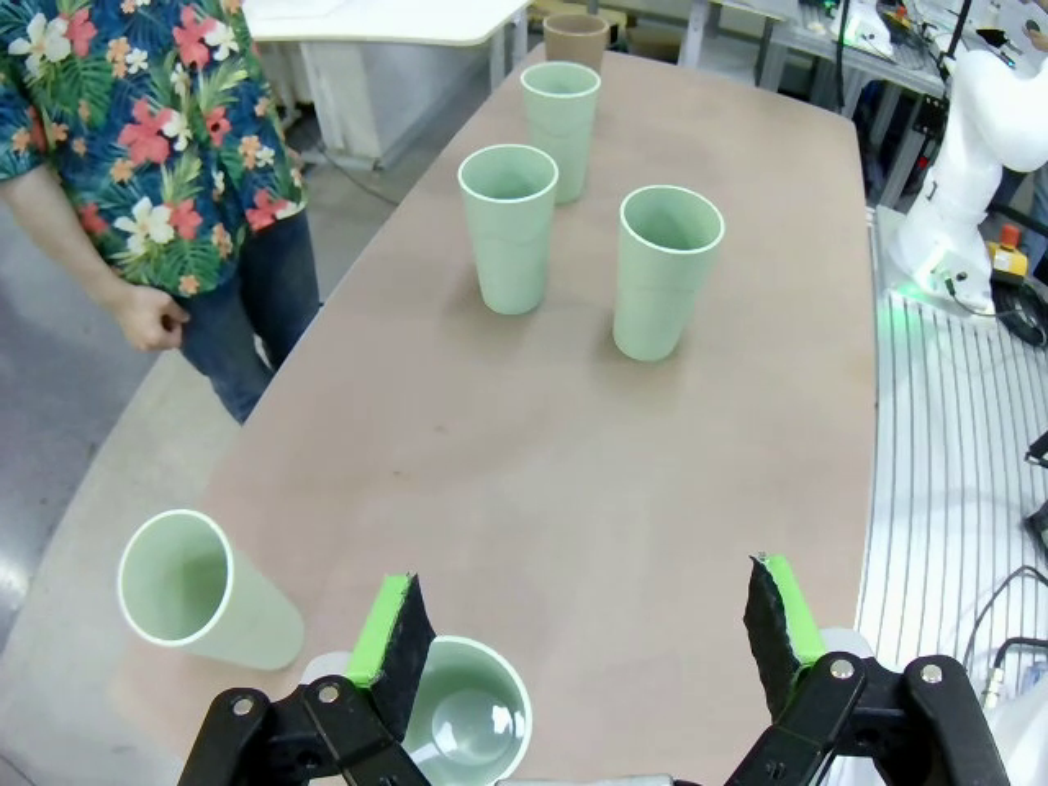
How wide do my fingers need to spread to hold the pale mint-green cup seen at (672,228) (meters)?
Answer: 0.074 meters
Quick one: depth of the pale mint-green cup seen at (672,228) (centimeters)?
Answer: 52.1 centimeters
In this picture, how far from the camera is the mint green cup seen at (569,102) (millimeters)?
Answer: 586 millimeters
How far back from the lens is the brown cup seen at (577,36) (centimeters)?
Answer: 67.6 centimeters
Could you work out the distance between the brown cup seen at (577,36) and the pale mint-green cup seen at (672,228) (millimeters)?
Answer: 360 millimeters
